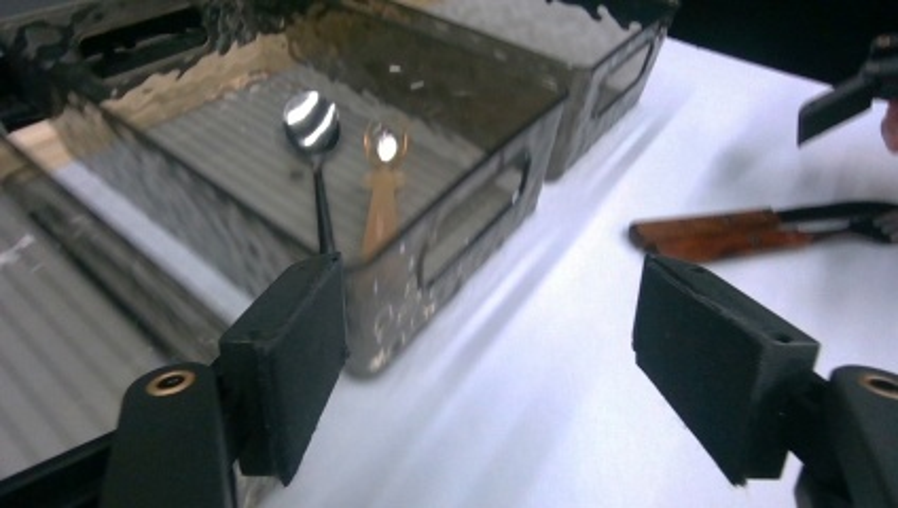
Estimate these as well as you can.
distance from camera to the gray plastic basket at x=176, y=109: 13 inches
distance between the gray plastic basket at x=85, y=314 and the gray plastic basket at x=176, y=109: 7 inches
